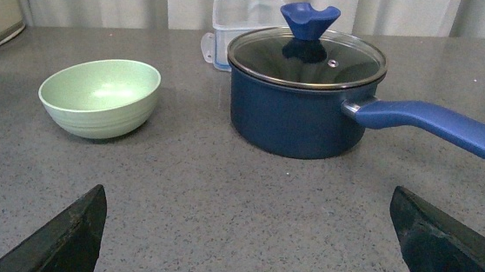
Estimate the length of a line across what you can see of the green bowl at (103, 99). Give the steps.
Actual size: about 12.2 cm
Edge pixels: (40, 99), (157, 99)
Apparent size = 157 - 40 = 117 px
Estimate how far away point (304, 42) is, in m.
0.358
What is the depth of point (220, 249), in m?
0.260
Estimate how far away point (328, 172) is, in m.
0.336
